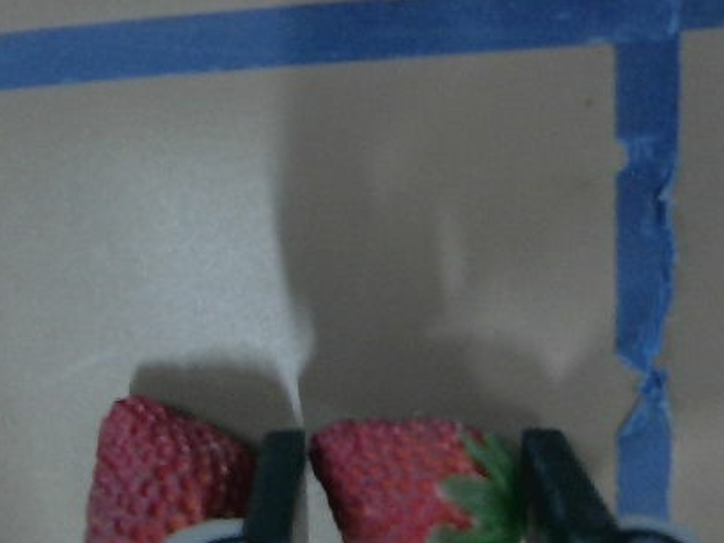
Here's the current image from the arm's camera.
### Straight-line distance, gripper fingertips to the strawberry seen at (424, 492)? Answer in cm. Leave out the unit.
3.4

